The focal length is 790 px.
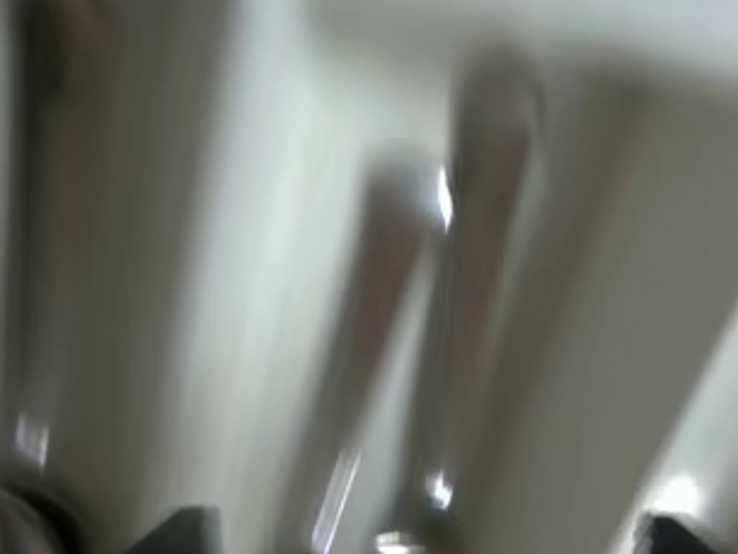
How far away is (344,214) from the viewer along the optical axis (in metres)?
0.183

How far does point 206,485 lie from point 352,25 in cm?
13.0

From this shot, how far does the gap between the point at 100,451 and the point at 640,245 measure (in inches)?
5.70

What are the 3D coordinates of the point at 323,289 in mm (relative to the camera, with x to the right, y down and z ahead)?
(-11, 3, 193)

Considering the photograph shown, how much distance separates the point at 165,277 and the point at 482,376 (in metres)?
0.085

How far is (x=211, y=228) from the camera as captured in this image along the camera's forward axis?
181mm

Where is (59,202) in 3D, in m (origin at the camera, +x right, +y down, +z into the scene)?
(-0.067, -0.016, 0.175)

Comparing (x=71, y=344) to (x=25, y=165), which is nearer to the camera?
(x=25, y=165)

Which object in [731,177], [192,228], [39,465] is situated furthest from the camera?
[39,465]

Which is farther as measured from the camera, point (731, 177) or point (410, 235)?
point (410, 235)

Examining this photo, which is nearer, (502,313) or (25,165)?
(25,165)

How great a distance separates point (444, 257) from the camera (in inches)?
7.51

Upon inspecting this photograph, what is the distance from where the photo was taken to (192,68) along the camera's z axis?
0.163 metres

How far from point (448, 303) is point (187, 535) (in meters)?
0.118

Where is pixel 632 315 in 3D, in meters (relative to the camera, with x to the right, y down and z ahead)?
(0.061, 0.009, 0.178)

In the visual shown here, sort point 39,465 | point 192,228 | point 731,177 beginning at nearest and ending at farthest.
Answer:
point 731,177, point 192,228, point 39,465

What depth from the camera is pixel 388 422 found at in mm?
215

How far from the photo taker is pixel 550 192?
183 mm

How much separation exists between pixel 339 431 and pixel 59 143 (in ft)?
0.334

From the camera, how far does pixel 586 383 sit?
0.633 ft

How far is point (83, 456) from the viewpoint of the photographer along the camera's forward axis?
0.208m

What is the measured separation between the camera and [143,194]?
176mm

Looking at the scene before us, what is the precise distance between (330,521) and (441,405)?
0.169 ft
